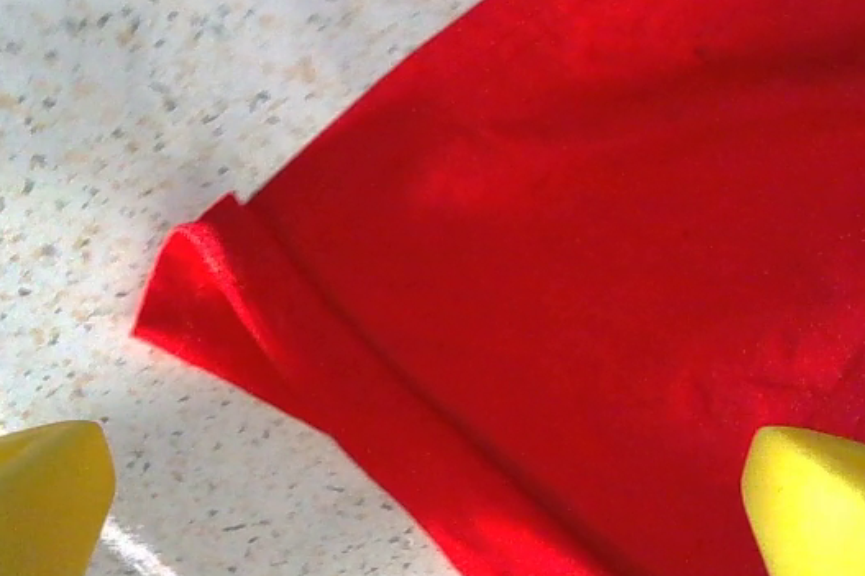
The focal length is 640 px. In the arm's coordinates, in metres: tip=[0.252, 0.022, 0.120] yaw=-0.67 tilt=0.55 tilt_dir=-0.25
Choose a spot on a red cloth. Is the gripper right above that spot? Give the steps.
Red cloth: at (622, 232)
Going straight down, the gripper lands at: (251, 265)
Error right in the picture ≈ 0.146 m
Error up in the picture ≈ -0.011 m (measured in the arm's xy plane; from this camera angle, the point appears above the landing spot)
Picture right, in the arm's axes = (cos(yaw), sin(yaw)) = (cos(-0.67), sin(-0.67)) = (0.784, -0.621)
Picture up, in the arm's axes = (-sin(yaw), cos(yaw)) = (0.621, 0.784)
Move = error right · picture right + error up · picture up = 0.146 · (0.784, -0.621) + (-0.011) · (0.621, 0.784) = (0.108, -0.099) m
New position = tip + move = (0.252, 0.022) + (0.108, -0.099) = (0.360, -0.077) m
Length of the move = √(0.108² + (-0.099)²) = 0.147 m
Lined up (within 0.02 m)? 0.147 ≥ 0.02, so no
